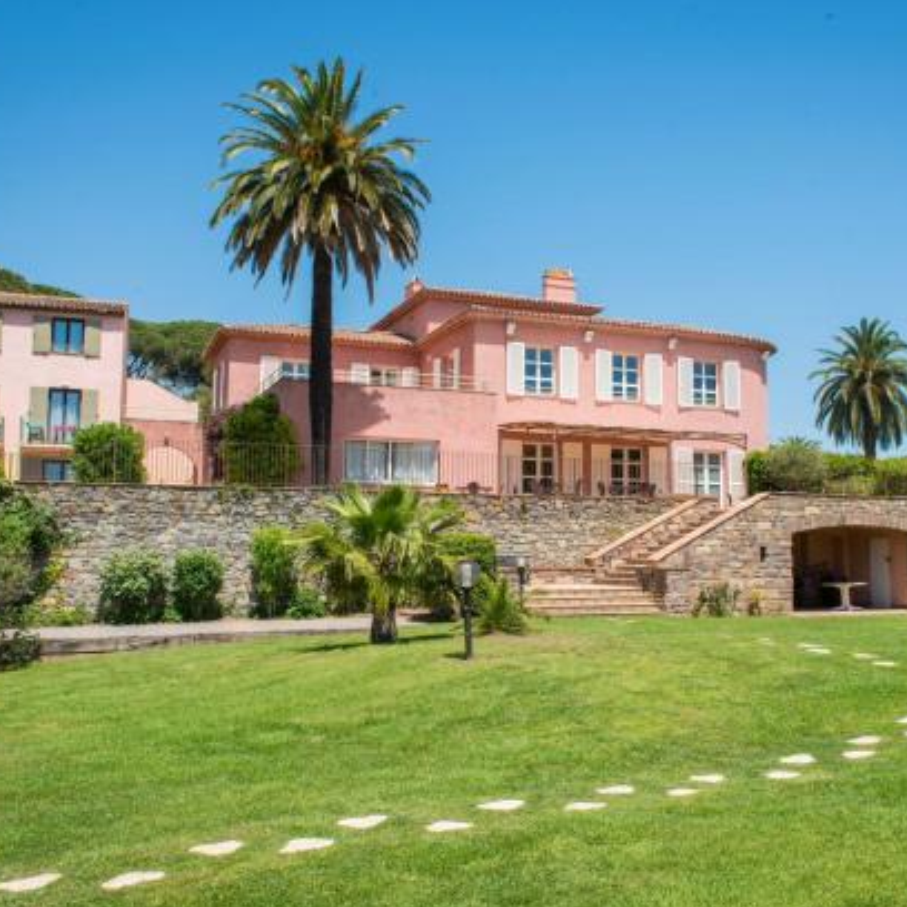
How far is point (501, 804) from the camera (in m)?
7.65
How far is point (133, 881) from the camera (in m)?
5.99
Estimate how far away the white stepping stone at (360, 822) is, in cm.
723.4
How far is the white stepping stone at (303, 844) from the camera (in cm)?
659.8
